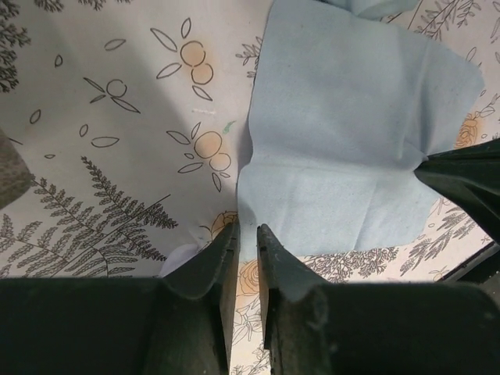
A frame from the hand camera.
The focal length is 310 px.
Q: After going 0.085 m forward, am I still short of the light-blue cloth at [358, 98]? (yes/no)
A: No.
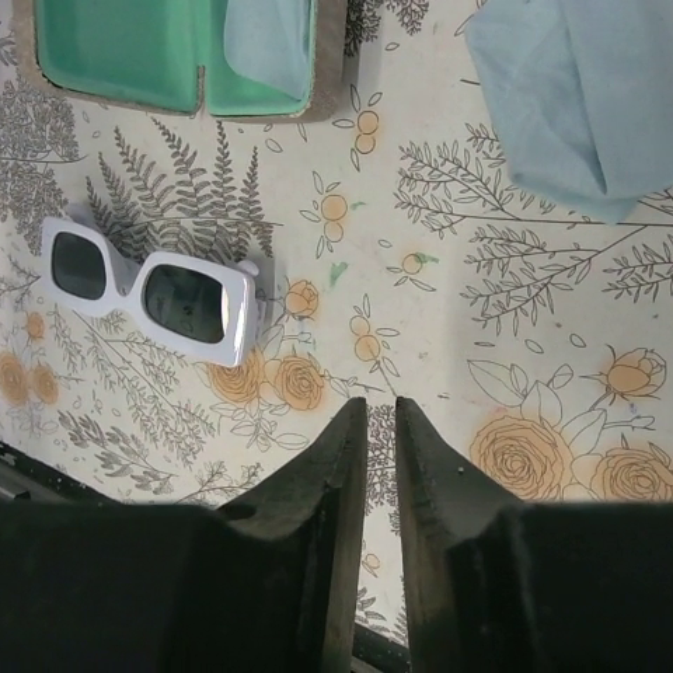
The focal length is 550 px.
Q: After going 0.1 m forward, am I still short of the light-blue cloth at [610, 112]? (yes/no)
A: No.
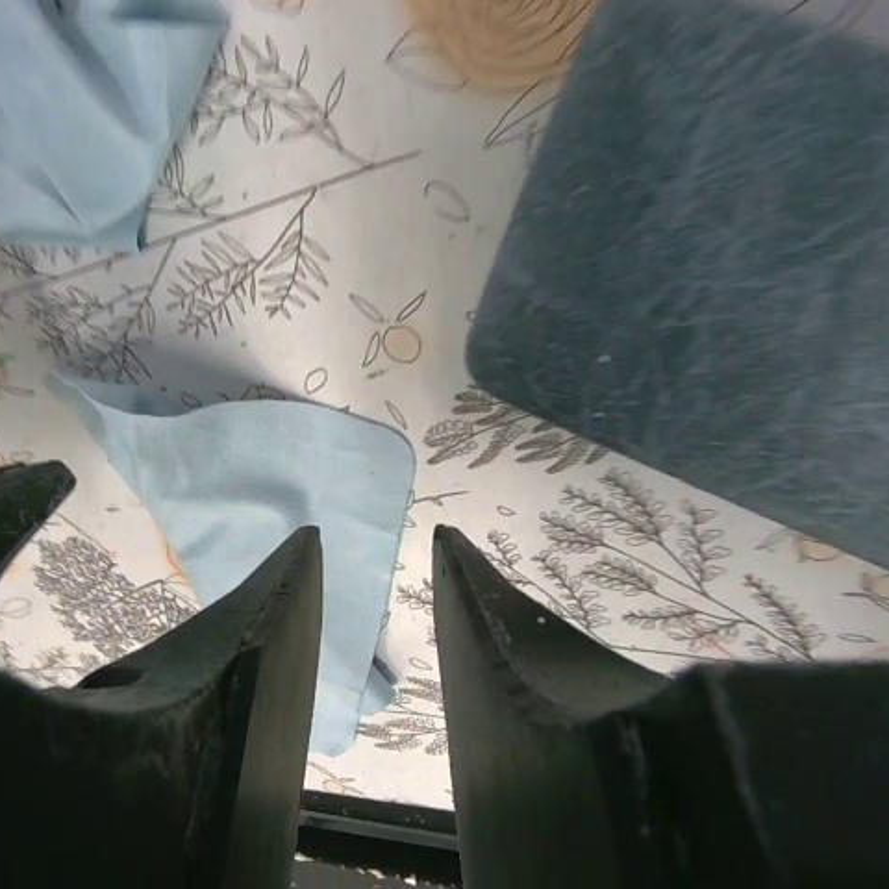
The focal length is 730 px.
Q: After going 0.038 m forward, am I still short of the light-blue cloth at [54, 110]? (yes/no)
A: Yes.
